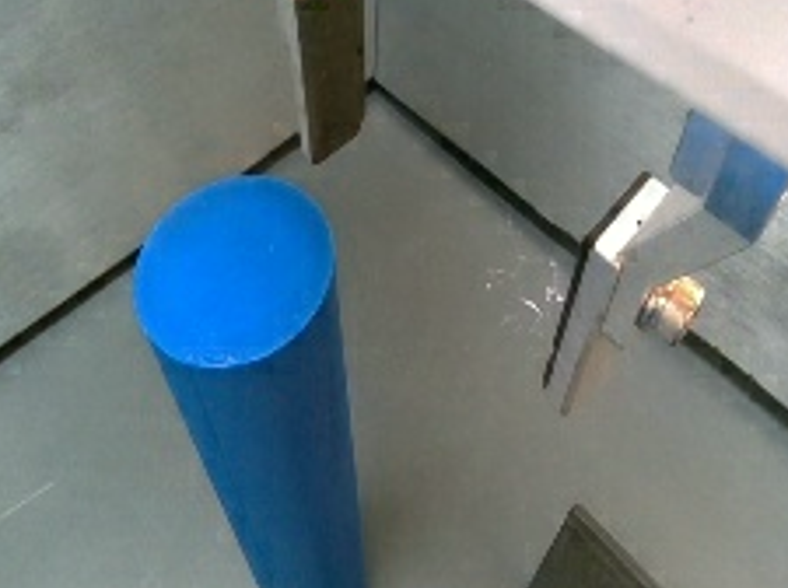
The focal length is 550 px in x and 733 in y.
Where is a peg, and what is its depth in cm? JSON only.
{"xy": [267, 407], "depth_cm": 11.9}
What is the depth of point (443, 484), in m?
0.254
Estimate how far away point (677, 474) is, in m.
0.257
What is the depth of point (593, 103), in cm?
30.5
